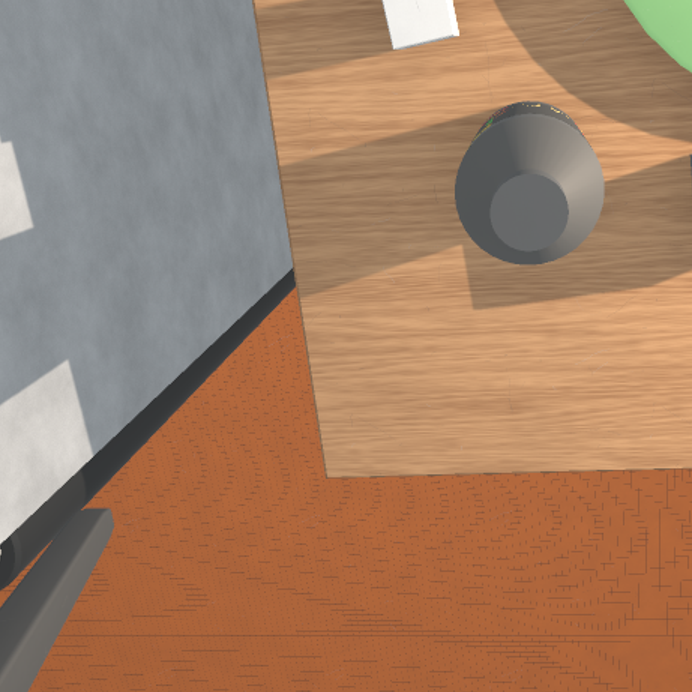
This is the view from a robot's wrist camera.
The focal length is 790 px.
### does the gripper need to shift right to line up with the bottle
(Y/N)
Y

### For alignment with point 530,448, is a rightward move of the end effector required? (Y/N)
Y

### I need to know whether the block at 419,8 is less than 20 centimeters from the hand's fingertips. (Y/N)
N

